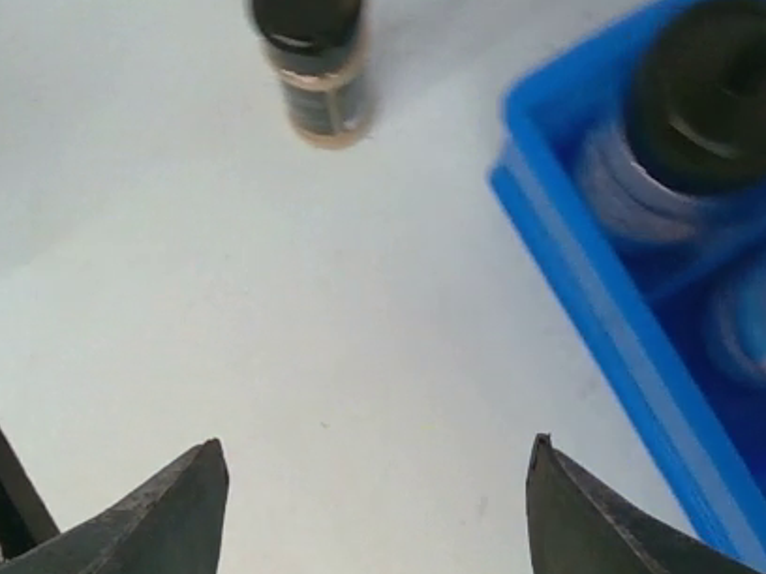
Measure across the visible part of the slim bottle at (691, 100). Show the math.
True span ≈ 5.5 cm
Opposite edges: (649, 49), (757, 181)
Span in pixels = √((757 − 649)² + (181 − 49)²) = 171 px
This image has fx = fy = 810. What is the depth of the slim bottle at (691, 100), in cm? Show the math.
Distance = focal length × true span ÷ span in pixels = 810 × 5.5 ÷ 171 = 26.1 cm
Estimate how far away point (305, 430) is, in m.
0.367
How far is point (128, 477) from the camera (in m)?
0.368
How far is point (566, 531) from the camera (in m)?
0.117
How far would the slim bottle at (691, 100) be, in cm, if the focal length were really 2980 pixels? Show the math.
Distance = focal length × true span ÷ span in pixels = 2980 × 5.5 ÷ 171 = 95.8 cm
